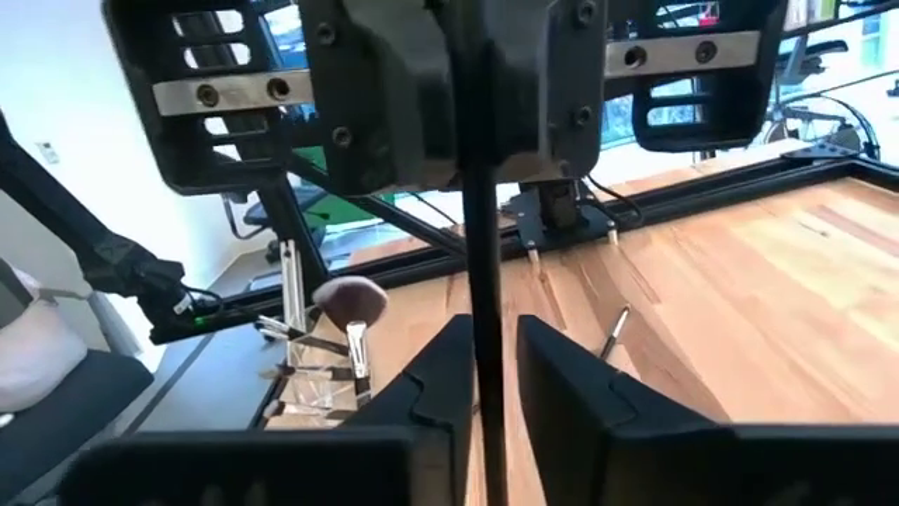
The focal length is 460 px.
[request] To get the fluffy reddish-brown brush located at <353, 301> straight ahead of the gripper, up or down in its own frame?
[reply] down
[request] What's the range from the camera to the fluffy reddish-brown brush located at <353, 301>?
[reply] 36.8 cm
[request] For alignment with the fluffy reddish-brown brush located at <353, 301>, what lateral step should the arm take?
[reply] 9.6 cm left
